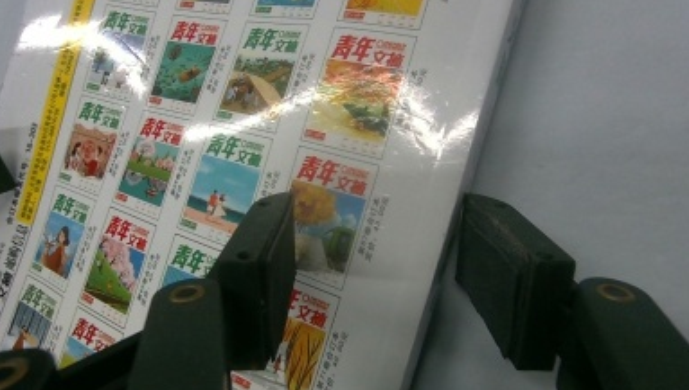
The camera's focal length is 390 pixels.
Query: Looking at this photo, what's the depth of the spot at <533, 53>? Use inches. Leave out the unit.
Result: 4.5
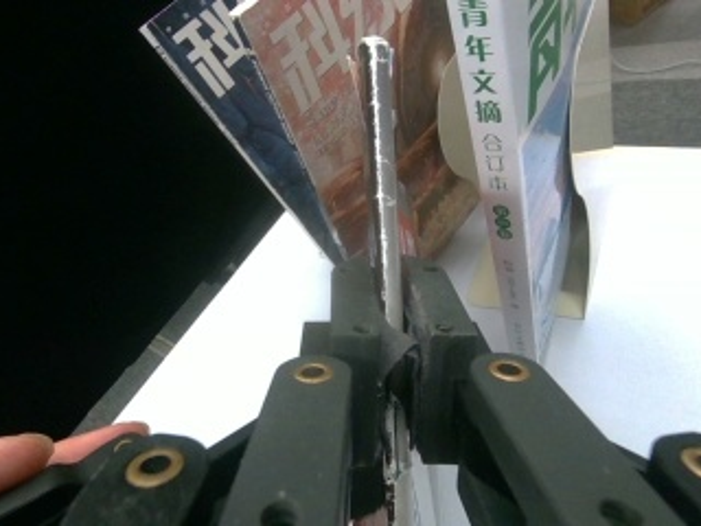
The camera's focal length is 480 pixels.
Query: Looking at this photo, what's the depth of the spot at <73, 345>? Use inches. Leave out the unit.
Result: 44.9
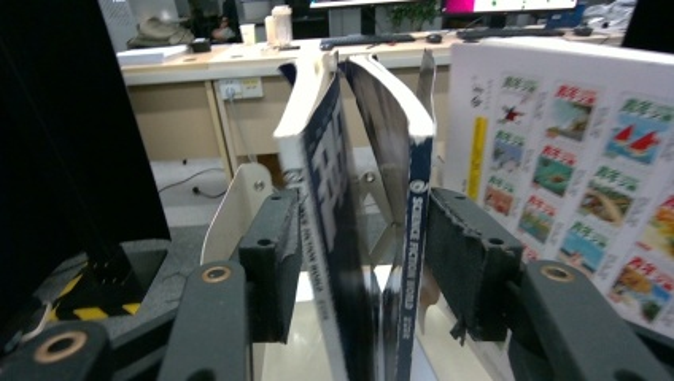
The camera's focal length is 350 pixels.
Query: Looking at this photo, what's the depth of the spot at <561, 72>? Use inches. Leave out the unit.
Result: 7.4
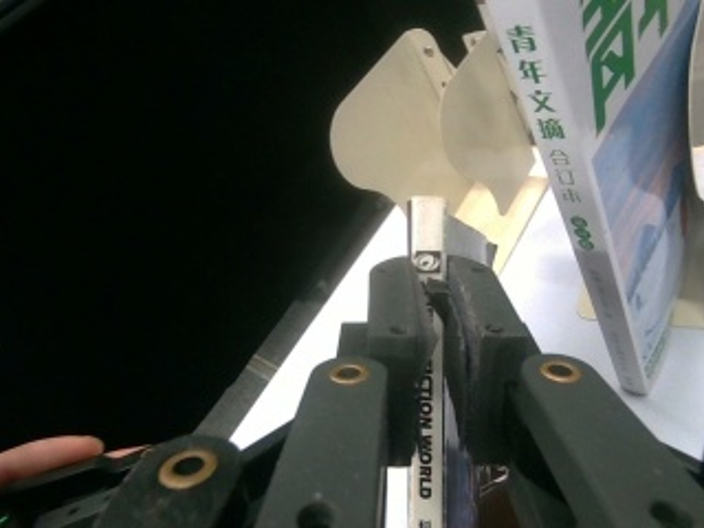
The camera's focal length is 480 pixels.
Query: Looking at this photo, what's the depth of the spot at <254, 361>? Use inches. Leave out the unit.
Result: 55.1
